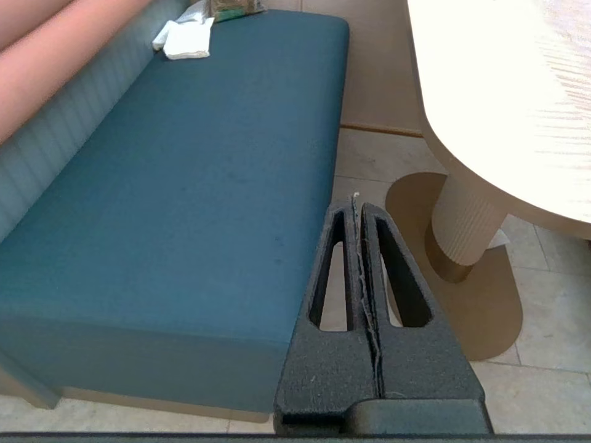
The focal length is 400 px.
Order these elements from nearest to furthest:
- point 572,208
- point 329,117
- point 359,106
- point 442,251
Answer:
point 572,208 < point 329,117 < point 442,251 < point 359,106

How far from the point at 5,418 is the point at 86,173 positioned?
55.2 cm

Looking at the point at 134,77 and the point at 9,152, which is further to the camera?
the point at 134,77

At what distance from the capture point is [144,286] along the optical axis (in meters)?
0.559

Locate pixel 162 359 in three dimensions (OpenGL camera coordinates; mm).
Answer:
(-195, -204, -594)

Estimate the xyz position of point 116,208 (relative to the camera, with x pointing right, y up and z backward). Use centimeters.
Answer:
(-29.0, 2.0, -66.0)

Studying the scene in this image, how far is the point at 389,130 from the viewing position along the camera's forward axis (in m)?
1.660

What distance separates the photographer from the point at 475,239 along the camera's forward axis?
1.005 metres

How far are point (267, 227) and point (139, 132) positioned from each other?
1.181 ft

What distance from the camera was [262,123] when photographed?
2.790ft

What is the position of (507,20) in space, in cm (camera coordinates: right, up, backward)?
(33.4, 31.7, -61.3)

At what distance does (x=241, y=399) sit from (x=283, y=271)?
0.894ft

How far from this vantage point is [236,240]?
0.626m

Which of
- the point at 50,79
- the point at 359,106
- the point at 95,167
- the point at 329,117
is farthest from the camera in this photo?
the point at 359,106

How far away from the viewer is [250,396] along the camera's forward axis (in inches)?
27.03

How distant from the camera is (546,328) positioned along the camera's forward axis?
3.514 ft

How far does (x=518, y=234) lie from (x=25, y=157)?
1345mm

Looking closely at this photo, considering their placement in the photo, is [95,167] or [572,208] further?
[95,167]

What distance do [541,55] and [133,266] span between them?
0.643 metres

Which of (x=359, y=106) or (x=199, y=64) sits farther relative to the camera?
(x=359, y=106)

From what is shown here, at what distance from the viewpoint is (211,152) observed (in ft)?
2.537

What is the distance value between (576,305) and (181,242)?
1.138 metres

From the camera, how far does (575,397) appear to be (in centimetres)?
94.7
